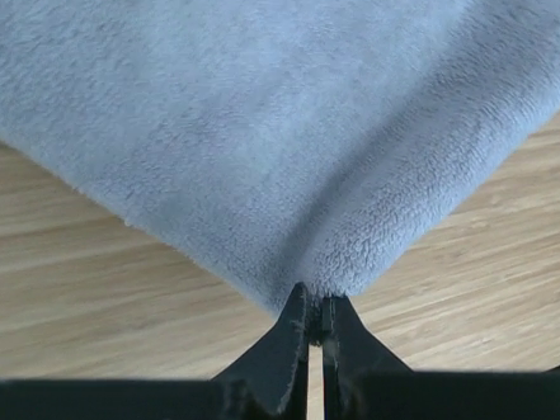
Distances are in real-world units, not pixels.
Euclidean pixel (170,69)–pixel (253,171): 35 mm
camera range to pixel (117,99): 134 mm
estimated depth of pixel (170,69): 136 mm
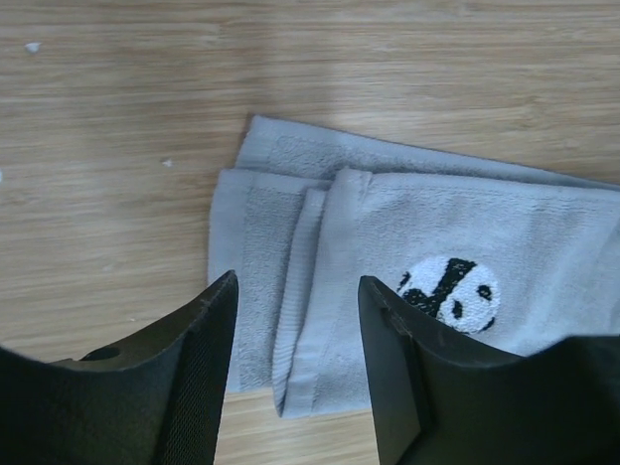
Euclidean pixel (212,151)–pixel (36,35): 73 mm
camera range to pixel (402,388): 84 mm
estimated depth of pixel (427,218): 190 mm
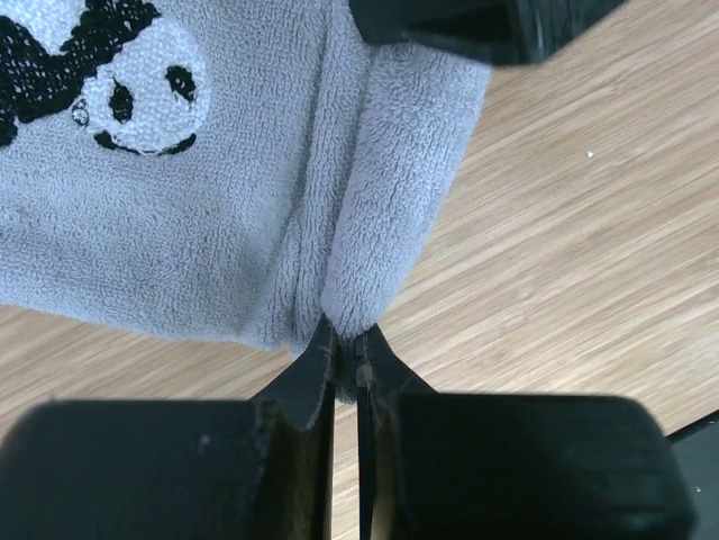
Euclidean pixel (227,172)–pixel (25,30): 60 mm
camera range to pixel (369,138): 124 mm
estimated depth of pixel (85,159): 126 mm
